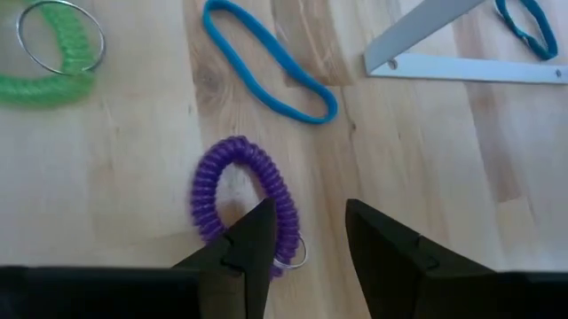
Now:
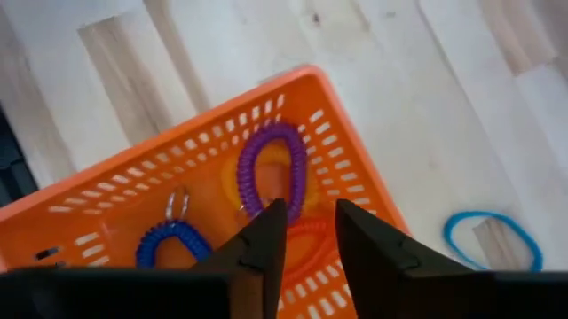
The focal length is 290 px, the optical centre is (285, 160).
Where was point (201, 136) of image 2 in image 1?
out of view
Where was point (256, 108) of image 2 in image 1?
out of view
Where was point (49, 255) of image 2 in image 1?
out of view
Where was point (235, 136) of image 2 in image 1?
out of view
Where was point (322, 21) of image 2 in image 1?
out of view
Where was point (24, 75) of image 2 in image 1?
out of view
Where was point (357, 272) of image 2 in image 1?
on the gripper
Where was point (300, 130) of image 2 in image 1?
out of view
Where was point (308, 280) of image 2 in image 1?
out of view
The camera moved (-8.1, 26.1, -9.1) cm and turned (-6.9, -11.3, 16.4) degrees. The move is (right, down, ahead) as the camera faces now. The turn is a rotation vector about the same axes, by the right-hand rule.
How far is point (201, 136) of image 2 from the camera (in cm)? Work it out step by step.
In image 1: out of view, so can't triangulate
Depth by eye ≈ 13.8 cm
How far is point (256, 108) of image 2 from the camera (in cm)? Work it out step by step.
In image 1: out of view, so can't triangulate
Depth by eye ≈ 14.3 cm
